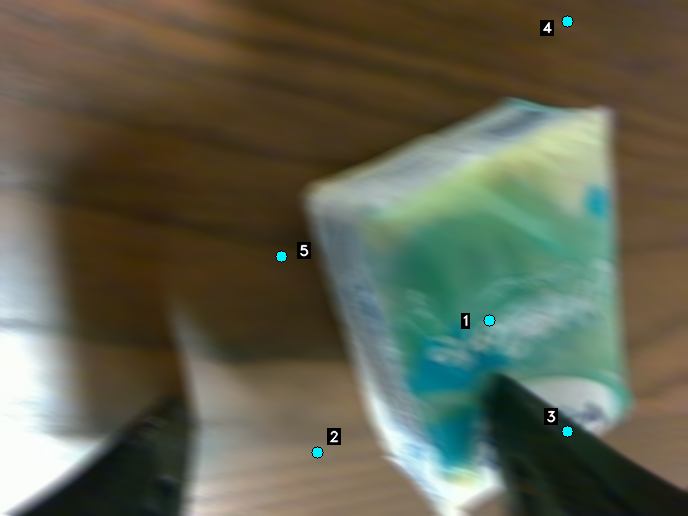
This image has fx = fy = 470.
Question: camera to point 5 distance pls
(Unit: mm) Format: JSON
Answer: {"estimate_mm": 95}

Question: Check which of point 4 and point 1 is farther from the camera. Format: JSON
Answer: {"estimate": "point 4"}

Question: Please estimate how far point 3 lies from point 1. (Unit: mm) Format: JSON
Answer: {"estimate_mm": 20}

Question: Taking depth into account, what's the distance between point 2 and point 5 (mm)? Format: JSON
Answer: {"estimate_mm": 51}

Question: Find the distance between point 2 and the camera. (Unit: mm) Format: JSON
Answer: {"estimate_mm": 112}

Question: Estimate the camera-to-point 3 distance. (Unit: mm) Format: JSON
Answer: {"estimate_mm": 71}

